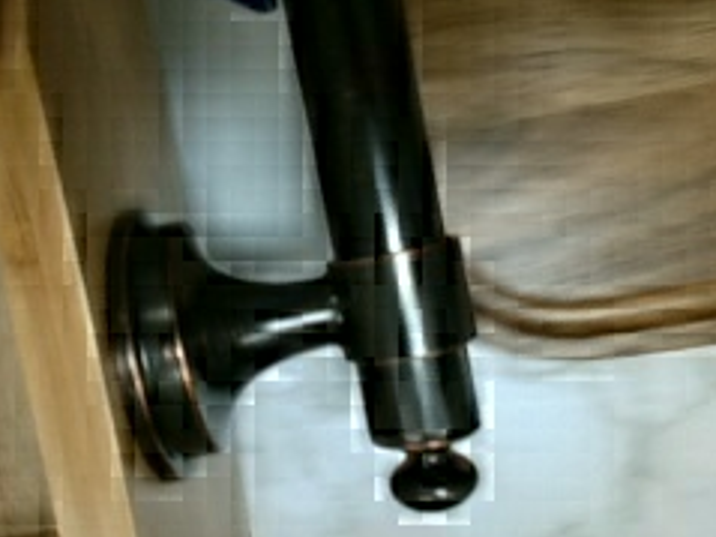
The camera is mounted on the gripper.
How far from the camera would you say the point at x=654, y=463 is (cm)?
Roughly 25.8 cm from the viewpoint.
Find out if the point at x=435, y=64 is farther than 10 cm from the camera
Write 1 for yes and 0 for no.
1
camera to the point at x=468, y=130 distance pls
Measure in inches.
Approximately 9.2 in.
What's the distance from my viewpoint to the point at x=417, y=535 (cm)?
Looks like 26.1 cm.
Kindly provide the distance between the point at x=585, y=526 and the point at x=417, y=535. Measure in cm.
About 4.6 cm.
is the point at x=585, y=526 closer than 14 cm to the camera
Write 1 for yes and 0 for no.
0
